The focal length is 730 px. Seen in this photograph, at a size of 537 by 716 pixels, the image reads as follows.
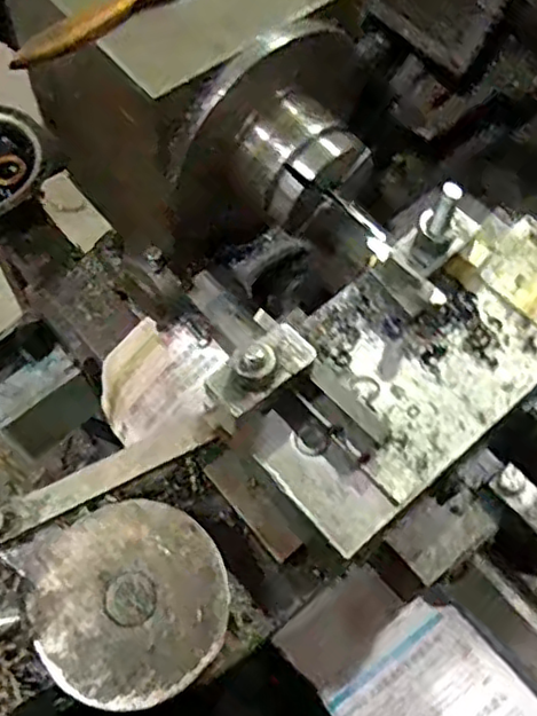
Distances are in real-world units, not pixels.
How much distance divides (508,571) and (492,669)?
0.078m

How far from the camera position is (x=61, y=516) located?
0.394 meters

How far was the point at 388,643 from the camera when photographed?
20.08 inches

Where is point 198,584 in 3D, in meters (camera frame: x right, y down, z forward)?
(-0.036, 0.115, 0.379)

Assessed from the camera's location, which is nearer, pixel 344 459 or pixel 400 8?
pixel 344 459

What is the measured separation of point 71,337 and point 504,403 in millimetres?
402

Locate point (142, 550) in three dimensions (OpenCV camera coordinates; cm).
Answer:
(-6.6, 10.1, 38.8)

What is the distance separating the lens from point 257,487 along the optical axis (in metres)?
0.416

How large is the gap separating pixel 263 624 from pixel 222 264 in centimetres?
25.7

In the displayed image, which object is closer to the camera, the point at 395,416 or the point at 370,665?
the point at 395,416

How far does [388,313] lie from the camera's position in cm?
42.6

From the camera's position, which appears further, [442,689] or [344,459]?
[442,689]

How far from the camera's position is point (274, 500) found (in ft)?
1.356

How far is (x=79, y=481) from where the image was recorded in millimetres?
398

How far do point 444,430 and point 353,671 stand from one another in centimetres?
21.0

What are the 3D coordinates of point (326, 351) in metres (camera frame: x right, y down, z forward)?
(0.033, -0.004, 0.414)

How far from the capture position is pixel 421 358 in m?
0.416

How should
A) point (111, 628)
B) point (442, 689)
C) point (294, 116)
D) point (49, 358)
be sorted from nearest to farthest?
point (111, 628) < point (294, 116) < point (442, 689) < point (49, 358)

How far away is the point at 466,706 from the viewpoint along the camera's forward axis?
49.2 cm

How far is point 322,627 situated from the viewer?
51.8 cm

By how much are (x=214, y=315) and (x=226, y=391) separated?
166mm

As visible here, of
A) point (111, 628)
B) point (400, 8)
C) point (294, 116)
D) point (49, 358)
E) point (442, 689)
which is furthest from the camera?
point (49, 358)

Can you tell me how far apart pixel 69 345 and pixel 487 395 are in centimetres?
39.5
